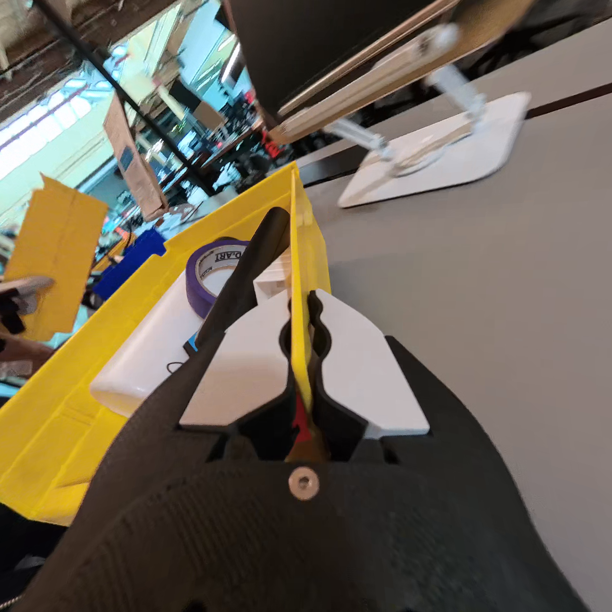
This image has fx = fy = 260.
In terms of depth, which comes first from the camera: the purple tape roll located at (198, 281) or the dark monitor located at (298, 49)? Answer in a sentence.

Measured from the camera, the closer of the purple tape roll located at (198, 281) and the dark monitor located at (298, 49) is the purple tape roll.

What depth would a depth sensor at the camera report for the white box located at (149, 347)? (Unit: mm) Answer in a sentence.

In camera coordinates, the white box located at (149, 347) has a depth of 186 mm.

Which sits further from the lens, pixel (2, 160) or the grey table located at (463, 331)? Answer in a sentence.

Seen from the camera, of the grey table located at (463, 331) and pixel (2, 160) the further one is pixel (2, 160).

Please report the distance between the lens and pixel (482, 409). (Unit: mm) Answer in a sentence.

Along the camera's viewing axis, pixel (482, 409) is 160 mm out.

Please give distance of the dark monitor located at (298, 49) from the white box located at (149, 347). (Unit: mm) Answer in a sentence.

The direct distance between the dark monitor located at (298, 49) and the white box located at (149, 347) works out to 332 mm.

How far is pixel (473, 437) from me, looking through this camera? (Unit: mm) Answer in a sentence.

Pixel (473, 437) lies at roughly 63 mm from the camera.

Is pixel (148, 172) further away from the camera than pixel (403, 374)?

Yes.

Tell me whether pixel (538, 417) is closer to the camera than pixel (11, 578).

Yes.

